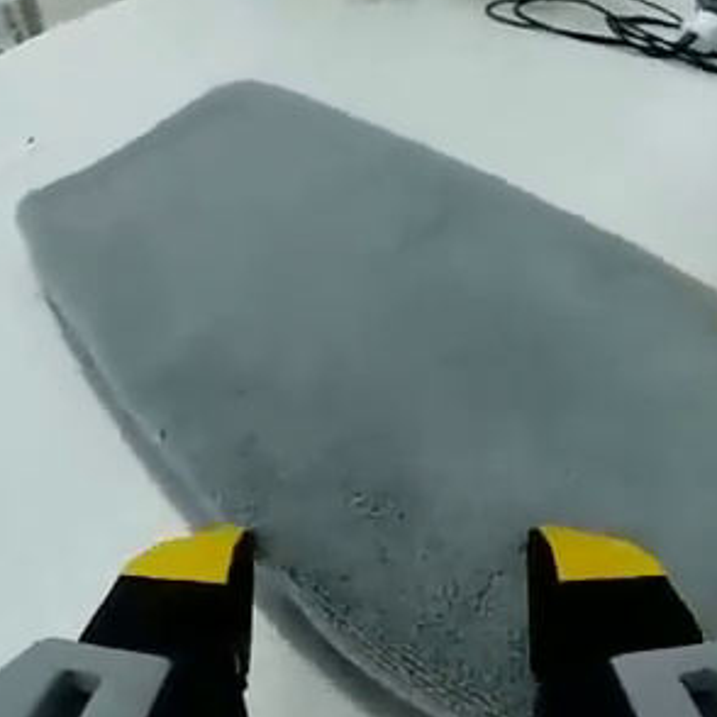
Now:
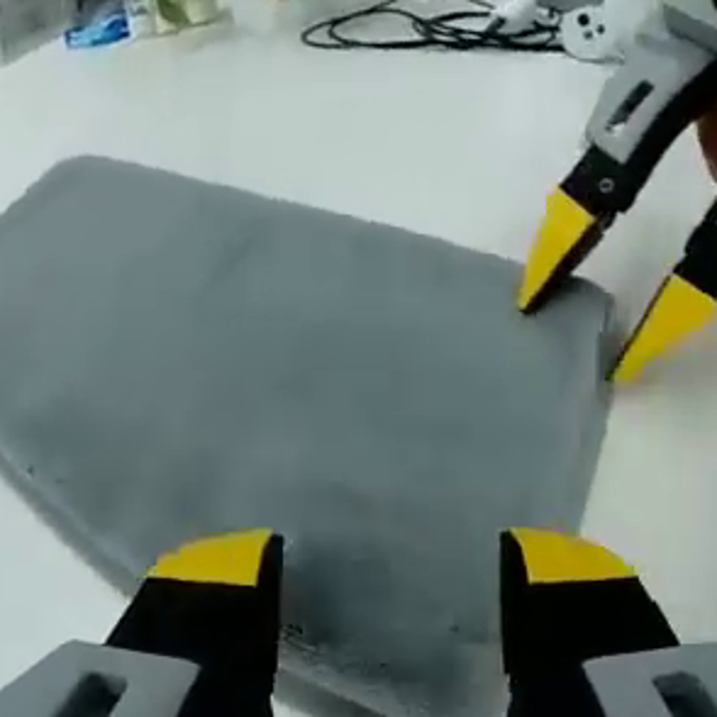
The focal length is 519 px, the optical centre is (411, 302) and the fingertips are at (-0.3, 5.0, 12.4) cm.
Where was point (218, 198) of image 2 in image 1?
[409, 155]
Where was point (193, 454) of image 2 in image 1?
[356, 434]
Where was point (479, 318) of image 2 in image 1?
[697, 361]
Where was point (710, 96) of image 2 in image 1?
out of view
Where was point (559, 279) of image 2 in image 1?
out of view
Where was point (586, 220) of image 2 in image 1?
out of view
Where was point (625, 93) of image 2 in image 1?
out of view
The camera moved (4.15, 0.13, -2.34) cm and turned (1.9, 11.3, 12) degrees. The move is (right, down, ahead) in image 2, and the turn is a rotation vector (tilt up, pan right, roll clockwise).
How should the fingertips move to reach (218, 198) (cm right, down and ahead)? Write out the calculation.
Match in image 1: (409, 155)
Lens distortion: too large to triangulate
Estimated depth ~ 26.3 cm
Right of the camera ~ -10.5 cm
Down from the camera ~ -5.6 cm
From the fingertips = (right, down, depth) - fingertips = (-10.5, -5.6, 26.3) - (-0.3, 5.0, 12.4) = (-10.2, -10.6, 13.9) cm
Would the fingertips close on that exact spot? no
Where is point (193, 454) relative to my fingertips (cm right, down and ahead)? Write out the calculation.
Match in image 1: (356, 434)
Lens distortion: too large to triangulate
Estimated depth ~ 16.1 cm
Right of the camera ~ -7.5 cm
Down from the camera ~ 5.2 cm
From the fingertips = (right, down, depth) - fingertips = (-7.5, 5.2, 16.1) - (-0.3, 5.0, 12.4) = (-7.2, 0.2, 3.7) cm
Would the fingertips close on that exact spot? no
